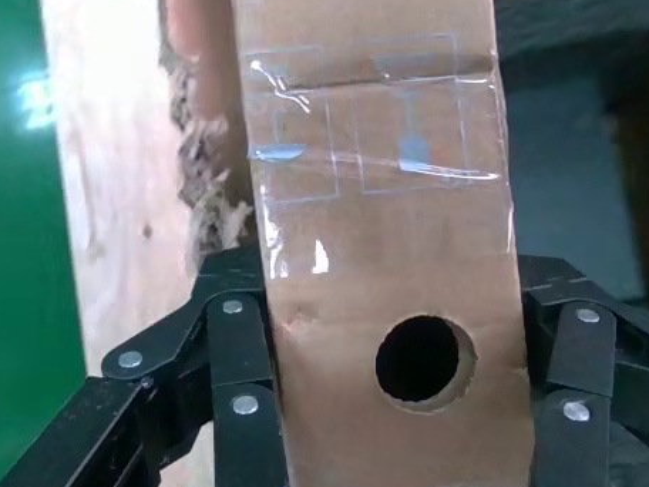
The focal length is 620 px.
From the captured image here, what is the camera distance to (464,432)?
12.9 cm

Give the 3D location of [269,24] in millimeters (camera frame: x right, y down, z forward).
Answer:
(-11, -44, 123)

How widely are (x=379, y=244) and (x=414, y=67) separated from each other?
0.036 m

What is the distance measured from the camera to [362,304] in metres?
0.127

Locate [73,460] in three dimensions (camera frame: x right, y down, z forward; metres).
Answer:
(-0.036, 0.031, 0.090)

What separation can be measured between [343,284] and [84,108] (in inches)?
15.61

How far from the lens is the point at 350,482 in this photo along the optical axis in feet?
0.423

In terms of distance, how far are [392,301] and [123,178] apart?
0.370 meters

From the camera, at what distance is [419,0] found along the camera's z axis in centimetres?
12.2

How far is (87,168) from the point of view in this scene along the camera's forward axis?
1.510ft

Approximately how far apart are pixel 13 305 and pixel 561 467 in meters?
0.499

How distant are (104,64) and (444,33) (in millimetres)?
395

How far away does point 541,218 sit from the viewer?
0.392 metres

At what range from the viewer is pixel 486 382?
12.9cm

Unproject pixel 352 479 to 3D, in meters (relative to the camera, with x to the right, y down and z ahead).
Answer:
(0.006, 0.048, 0.129)

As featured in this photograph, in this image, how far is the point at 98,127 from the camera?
458mm

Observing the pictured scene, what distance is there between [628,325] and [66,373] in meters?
0.462

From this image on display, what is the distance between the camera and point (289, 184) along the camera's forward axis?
0.125 m
